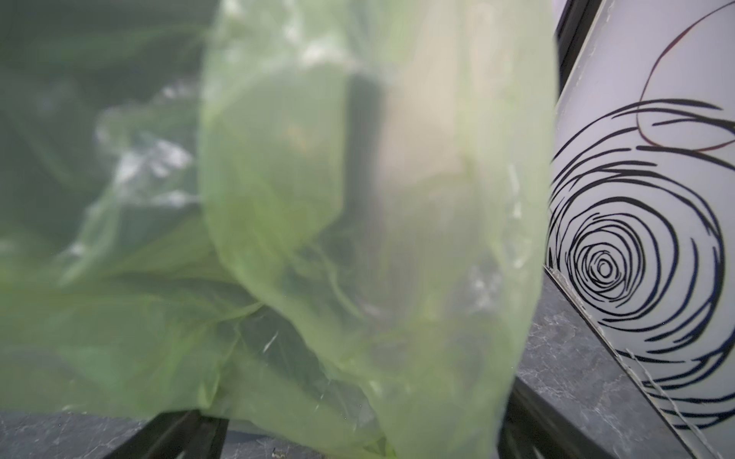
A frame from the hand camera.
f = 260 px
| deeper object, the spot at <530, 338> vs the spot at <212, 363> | The spot at <530, 338>. |
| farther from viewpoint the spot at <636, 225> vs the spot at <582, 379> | The spot at <636, 225>. |
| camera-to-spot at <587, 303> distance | 338 millimeters. |
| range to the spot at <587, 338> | 255 millimeters. |
